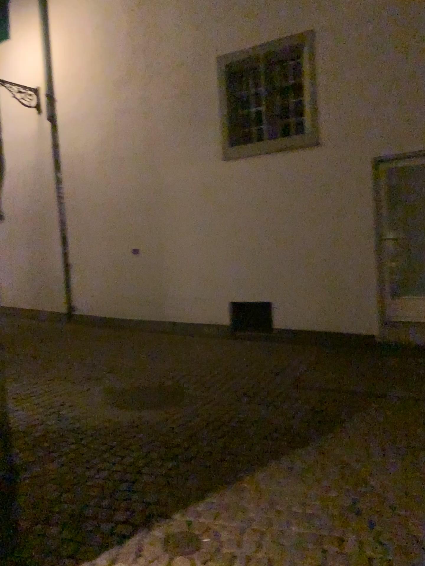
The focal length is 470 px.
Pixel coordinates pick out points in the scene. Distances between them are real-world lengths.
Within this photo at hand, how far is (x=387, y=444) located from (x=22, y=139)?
121 inches

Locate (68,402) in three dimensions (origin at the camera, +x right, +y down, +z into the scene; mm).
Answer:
(-1268, 1115, 4180)

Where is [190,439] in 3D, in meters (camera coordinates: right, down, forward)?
(-0.15, 1.19, 3.43)

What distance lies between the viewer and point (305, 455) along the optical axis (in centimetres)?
315

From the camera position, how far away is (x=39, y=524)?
244 cm

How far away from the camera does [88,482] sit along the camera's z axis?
285 centimetres

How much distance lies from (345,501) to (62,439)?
2012mm

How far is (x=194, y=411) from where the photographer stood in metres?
4.01

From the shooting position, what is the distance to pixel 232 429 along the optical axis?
3.61 meters

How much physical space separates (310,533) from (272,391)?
2095 millimetres

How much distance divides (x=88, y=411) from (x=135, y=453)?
0.93 m

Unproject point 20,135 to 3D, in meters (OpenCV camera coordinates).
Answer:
(-1.10, -0.82, 2.71)

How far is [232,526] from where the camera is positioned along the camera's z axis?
2.39m

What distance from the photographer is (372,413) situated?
376 cm

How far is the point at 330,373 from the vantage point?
470 centimetres

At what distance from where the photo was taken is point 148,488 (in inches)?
109
